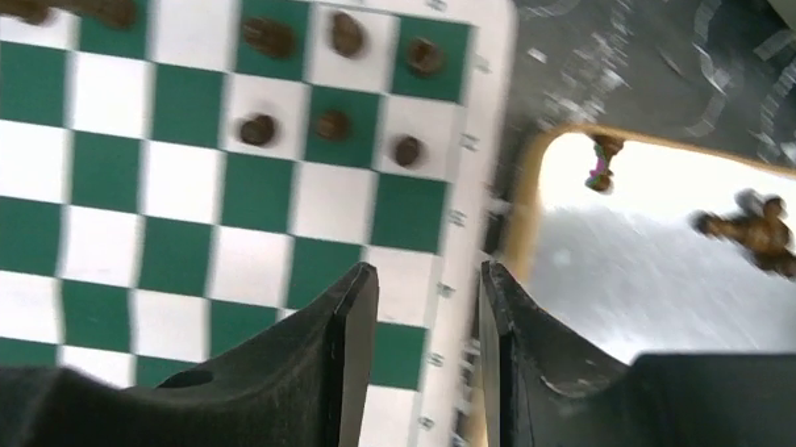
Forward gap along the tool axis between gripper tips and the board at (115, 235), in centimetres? 8.8 centimetres
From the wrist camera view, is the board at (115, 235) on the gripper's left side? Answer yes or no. yes
